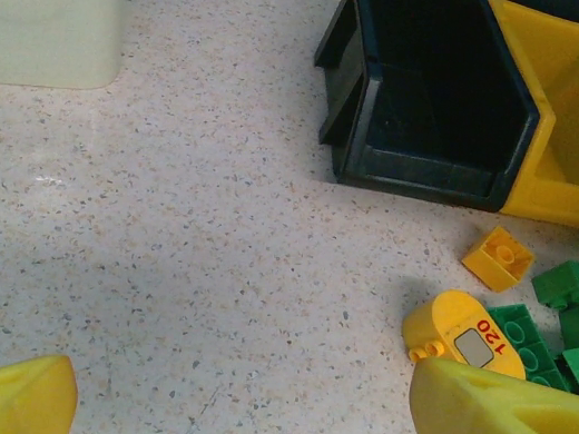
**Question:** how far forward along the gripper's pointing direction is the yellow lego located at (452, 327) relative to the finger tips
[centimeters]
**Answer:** I'd say 11.8 centimeters.

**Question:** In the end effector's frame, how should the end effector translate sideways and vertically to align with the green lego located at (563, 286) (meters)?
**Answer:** In the end effector's frame, pointing the fingers straight at the green lego located at (563, 286) calls for a shift of 0.212 meters right and 0.094 meters down.

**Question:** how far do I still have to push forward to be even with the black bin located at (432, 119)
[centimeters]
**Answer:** Approx. 30.6 centimeters.

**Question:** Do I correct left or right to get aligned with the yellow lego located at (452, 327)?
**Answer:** The answer is right.

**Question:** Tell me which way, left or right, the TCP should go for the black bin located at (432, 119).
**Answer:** Right, I think.

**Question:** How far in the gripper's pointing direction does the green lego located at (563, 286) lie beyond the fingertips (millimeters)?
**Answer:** 170 millimeters.

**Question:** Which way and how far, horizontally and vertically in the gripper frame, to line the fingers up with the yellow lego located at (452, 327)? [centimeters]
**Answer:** To line the gripper up with the yellow lego located at (452, 327) in its own frame, it should move 11.5 centimeters right and 8.5 centimeters down.

